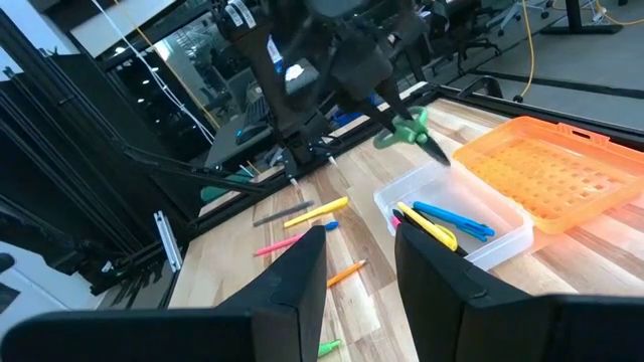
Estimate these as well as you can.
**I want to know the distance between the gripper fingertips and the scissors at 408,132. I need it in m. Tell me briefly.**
Around 0.297 m to the scissors at 408,132.

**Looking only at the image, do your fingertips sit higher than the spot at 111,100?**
No.

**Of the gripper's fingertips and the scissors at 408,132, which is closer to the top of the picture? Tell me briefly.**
The scissors at 408,132 is closer to the top edge than the gripper's fingertips.

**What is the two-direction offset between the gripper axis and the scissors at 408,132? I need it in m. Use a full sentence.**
The gripper should go 0.082 m to the right and 0.026 m down.

